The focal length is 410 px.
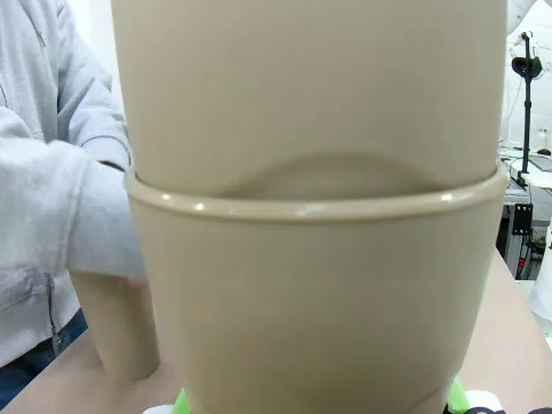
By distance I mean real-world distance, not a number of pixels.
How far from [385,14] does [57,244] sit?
0.296 meters

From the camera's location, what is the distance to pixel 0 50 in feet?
1.324

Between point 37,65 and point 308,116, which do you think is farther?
point 37,65

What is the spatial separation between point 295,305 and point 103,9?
6.812 feet

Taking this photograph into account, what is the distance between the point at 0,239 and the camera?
257mm

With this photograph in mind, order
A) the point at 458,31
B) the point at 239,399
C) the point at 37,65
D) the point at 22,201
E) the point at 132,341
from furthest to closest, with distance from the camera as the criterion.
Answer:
the point at 37,65, the point at 132,341, the point at 22,201, the point at 239,399, the point at 458,31

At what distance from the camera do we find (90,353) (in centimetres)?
45.4

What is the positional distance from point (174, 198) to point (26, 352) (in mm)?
564

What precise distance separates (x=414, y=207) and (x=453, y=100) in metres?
0.017

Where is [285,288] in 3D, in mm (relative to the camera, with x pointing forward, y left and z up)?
(63, -1, -12)

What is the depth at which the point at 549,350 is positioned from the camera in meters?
0.412

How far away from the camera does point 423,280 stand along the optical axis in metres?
0.064

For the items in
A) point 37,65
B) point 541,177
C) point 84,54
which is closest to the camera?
point 37,65

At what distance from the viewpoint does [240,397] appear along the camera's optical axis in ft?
0.246

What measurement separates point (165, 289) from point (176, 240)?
14mm

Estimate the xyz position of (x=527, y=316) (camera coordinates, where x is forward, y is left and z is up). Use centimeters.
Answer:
(49.2, -35.4, -14.7)

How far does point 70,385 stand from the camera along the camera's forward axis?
0.392 meters

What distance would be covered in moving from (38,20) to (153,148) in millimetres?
560

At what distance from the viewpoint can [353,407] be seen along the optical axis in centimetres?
7.3

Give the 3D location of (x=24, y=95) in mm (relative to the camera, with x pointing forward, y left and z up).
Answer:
(439, 313, 145)

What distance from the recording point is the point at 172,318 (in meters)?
0.076

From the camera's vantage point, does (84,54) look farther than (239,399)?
Yes

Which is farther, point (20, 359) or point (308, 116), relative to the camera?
point (20, 359)
